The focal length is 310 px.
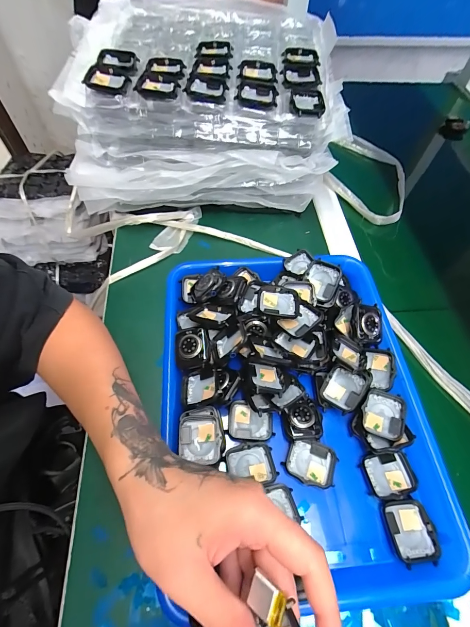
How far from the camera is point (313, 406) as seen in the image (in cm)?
31.1

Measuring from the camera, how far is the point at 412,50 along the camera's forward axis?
1.093 metres

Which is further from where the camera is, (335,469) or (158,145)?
(158,145)

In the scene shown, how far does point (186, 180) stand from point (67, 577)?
0.427 m

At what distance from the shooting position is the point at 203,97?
34.2 cm

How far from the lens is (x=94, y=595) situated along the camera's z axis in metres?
0.246

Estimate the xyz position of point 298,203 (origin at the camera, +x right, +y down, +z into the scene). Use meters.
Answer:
(0.091, -0.158, 0.442)

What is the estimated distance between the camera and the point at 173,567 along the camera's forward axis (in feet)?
0.553

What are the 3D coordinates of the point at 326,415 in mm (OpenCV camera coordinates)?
(95, 106, 320)

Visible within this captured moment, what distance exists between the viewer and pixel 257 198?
0.443m

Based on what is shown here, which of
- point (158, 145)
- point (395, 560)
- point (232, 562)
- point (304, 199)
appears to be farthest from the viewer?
point (304, 199)

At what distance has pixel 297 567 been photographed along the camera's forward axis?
0.535 ft

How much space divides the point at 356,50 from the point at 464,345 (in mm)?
1060

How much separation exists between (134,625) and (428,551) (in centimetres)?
24.2

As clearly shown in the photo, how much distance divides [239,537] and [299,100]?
0.416m

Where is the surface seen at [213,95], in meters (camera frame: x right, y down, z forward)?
(-0.024, -0.249, 0.351)

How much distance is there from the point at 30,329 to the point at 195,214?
0.896ft

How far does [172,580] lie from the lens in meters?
0.166

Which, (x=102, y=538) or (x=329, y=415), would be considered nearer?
(x=102, y=538)

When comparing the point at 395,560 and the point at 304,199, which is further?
the point at 304,199

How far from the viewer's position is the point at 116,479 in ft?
0.644

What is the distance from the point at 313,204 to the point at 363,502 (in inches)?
14.31

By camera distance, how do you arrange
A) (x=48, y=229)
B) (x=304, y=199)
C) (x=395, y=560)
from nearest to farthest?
(x=395, y=560)
(x=304, y=199)
(x=48, y=229)
